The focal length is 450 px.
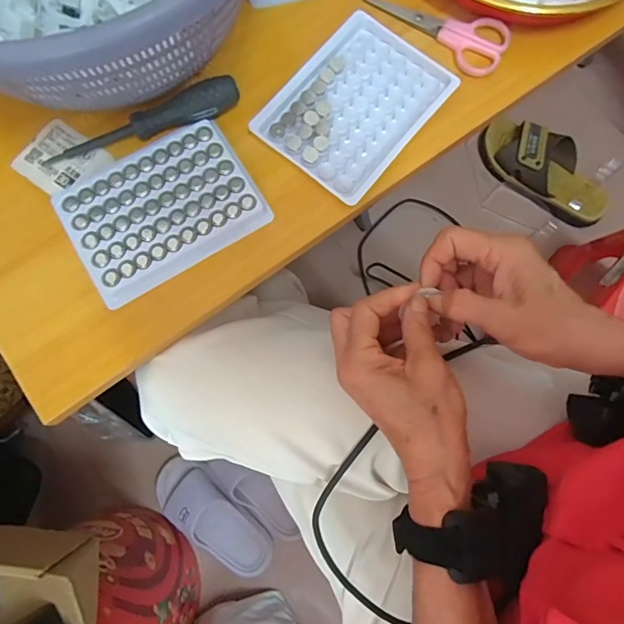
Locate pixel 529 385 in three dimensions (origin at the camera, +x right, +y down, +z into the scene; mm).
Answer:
(164, 55, 341)

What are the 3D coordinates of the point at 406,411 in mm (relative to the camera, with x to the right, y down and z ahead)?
(53, 56, 253)

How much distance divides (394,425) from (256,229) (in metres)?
0.160

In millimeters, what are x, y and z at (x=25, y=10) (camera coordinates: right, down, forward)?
(-193, -203, 304)

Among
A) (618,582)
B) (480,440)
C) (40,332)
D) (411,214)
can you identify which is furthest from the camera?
(411,214)

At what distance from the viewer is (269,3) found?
1.170ft

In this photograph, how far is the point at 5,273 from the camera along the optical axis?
30.7cm

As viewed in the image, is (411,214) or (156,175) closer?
(156,175)

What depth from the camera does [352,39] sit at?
1.147ft

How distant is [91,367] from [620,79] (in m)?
1.058

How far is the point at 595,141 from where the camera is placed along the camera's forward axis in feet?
2.905

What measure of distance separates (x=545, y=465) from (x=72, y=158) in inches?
15.35

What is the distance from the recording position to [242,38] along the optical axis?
359 millimetres

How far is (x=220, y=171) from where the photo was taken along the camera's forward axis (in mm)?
319

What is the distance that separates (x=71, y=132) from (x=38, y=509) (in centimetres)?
75.3

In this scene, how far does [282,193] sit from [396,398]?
0.166m

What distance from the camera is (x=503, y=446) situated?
335 millimetres

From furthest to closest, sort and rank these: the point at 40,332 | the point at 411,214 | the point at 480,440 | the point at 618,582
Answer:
1. the point at 411,214
2. the point at 480,440
3. the point at 40,332
4. the point at 618,582

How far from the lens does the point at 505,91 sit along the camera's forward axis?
0.348 m

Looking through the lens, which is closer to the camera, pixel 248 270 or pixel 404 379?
pixel 404 379

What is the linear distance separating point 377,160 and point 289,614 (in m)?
0.676

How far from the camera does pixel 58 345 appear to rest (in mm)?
297

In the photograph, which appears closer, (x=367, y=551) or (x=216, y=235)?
(x=216, y=235)
